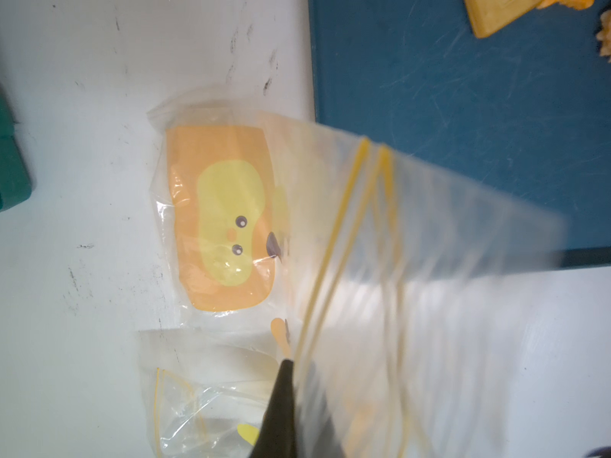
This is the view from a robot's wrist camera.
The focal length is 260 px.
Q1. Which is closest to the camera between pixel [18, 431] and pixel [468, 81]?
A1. Pixel [468, 81].

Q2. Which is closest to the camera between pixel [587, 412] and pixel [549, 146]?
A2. Pixel [549, 146].

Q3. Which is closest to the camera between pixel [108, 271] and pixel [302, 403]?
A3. Pixel [302, 403].

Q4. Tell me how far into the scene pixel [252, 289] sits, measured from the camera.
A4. 181 millimeters.

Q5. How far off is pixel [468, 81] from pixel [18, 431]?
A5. 509 millimeters.

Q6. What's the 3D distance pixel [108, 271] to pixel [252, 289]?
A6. 126 millimeters.

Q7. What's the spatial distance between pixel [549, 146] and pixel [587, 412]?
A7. 271 millimeters.

